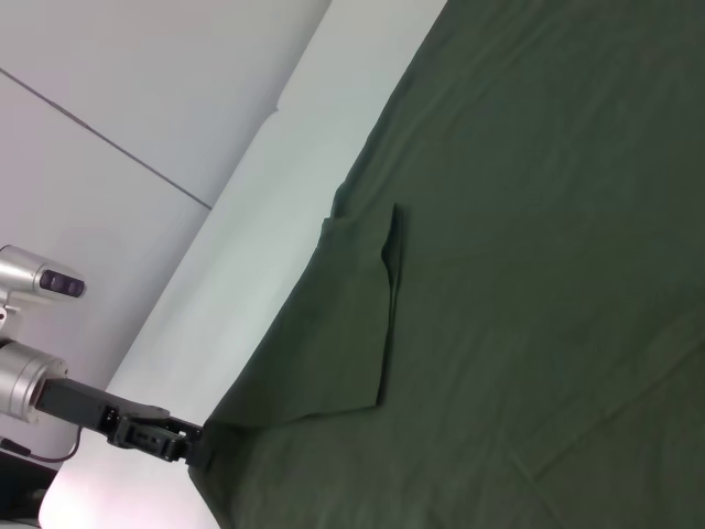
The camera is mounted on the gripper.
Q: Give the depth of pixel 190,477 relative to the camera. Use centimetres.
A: The range from the camera to pixel 190,477 is 56.1 centimetres.
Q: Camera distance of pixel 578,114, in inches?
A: The z-distance from the camera to pixel 578,114 is 17.9 inches.
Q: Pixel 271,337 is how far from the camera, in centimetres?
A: From the lens, pixel 271,337 is about 58.7 centimetres away.
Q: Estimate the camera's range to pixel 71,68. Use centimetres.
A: Pixel 71,68 lies at roughly 78.0 centimetres from the camera.
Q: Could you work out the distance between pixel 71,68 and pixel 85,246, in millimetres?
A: As the crow flies, pixel 71,68 to pixel 85,246 is 208 millimetres.
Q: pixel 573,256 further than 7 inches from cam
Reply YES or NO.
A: YES
